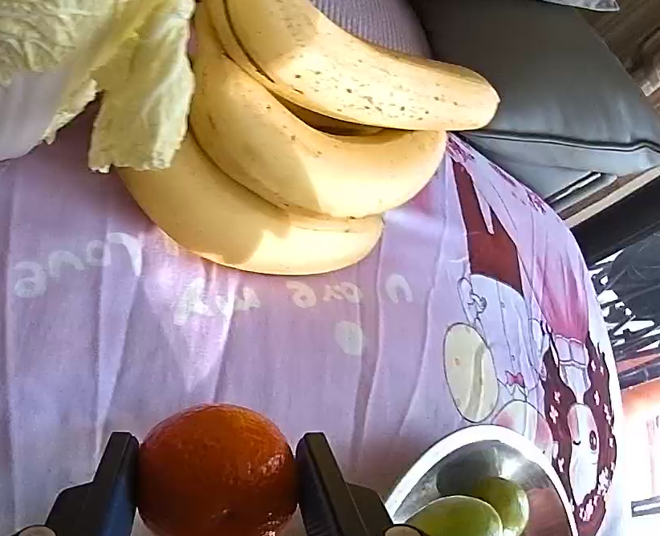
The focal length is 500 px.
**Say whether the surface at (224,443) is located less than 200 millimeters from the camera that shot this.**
yes

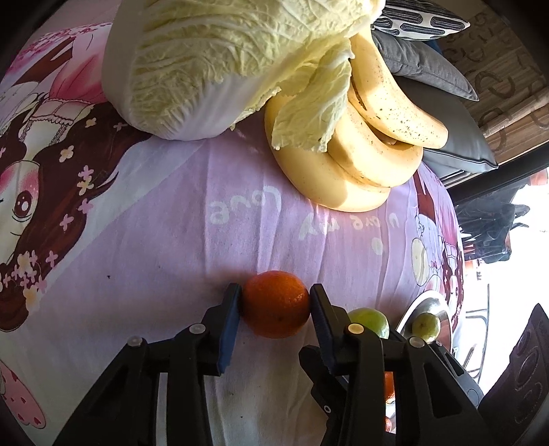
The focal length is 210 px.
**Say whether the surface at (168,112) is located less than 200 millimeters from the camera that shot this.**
yes

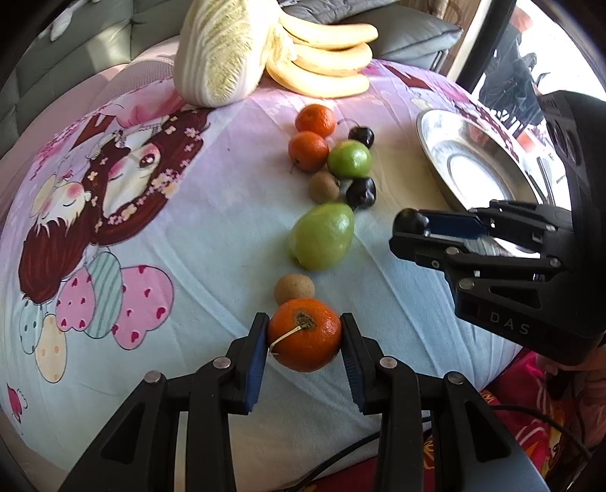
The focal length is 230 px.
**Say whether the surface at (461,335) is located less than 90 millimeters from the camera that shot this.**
no

